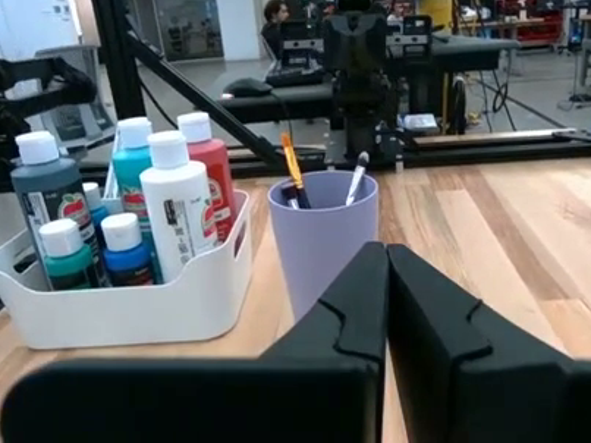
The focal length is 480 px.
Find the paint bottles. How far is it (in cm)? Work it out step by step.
Position in the image: (178, 214)
Edges: (165, 132), (188, 259)
Apparent size = √((188 − 165)² + (259 − 132)²) = 129 px
Actual size ≈ 9.8 cm
Distance from the camera = focal length × actual size / apparent size = 480 × 9.8 / 129 = 36.5 cm
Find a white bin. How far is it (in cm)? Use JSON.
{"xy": [135, 314], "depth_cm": 37.6}
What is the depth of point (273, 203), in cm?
31.7
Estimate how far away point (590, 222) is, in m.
0.541
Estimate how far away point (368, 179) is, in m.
0.352
